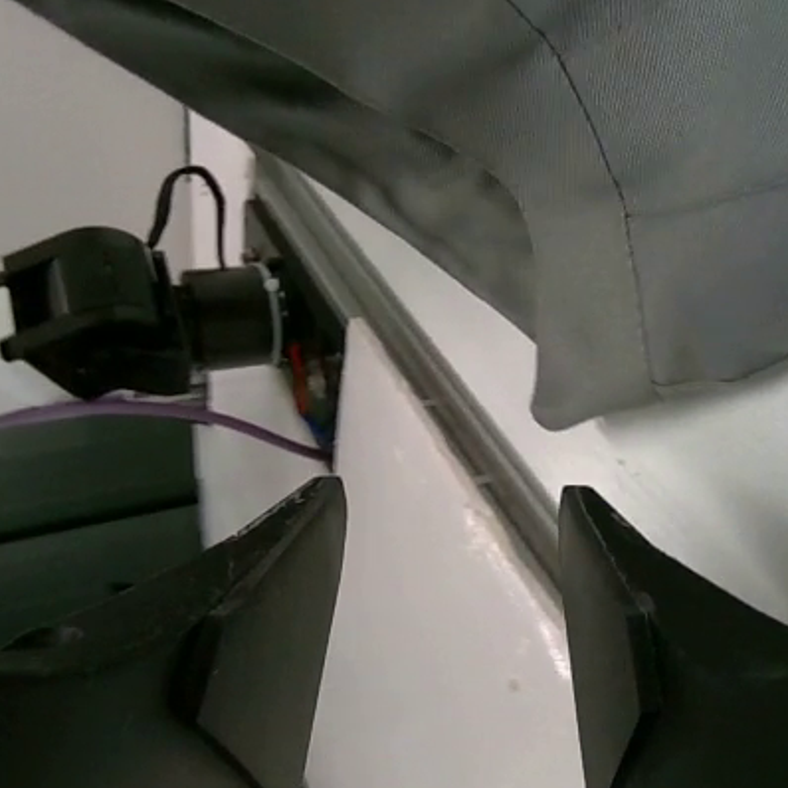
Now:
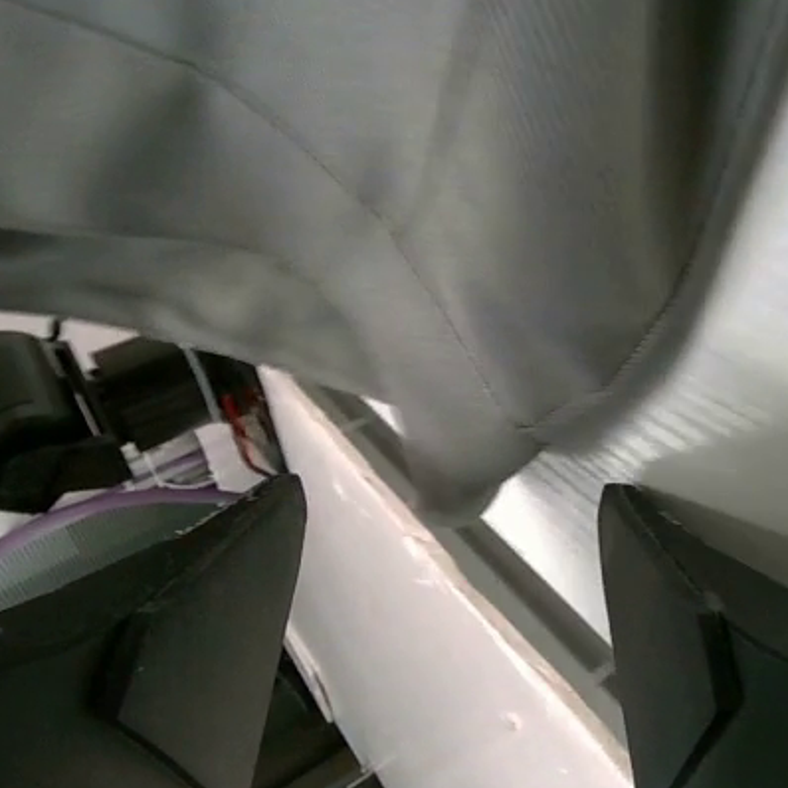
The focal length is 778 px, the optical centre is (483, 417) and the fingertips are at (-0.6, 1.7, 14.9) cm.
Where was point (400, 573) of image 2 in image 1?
[447, 538]
